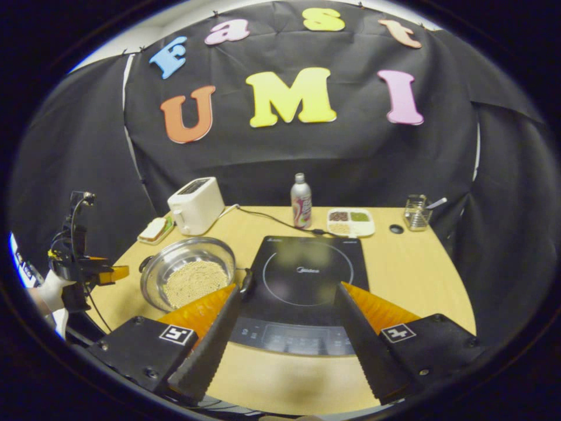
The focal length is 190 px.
<question>What's the front-to-back distance from the cooktop near (x=307, y=275) to the divided dish near (x=351, y=221), relative to the camera?
(A) 15.4 in
(B) 27.7 in
(C) 8.6 in</question>
<answer>(C) 8.6 in</answer>
<question>What's the front-to-back distance from the pot near (x=184, y=250) to the bottle near (x=301, y=200), relative to the camera?
(A) 3.8 in
(B) 35.3 in
(C) 16.7 in
(D) 7.9 in</question>
<answer>(A) 3.8 in</answer>
<question>What distance separates the pot near (x=184, y=250) from point (x=204, y=159)?
(A) 37.9 in
(B) 21.2 in
(C) 11.9 in
(D) 6.7 in</question>
<answer>(B) 21.2 in</answer>
<question>Find which of point (x=245, y=112) and the small holder near (x=418, y=213) lies farther from the camera.
(A) point (x=245, y=112)
(B) the small holder near (x=418, y=213)</question>
<answer>(A) point (x=245, y=112)</answer>
<question>From the viewpoint of this shot, is point (x=287, y=321) under 8 in away?
(A) Yes
(B) No</question>
<answer>(B) No</answer>
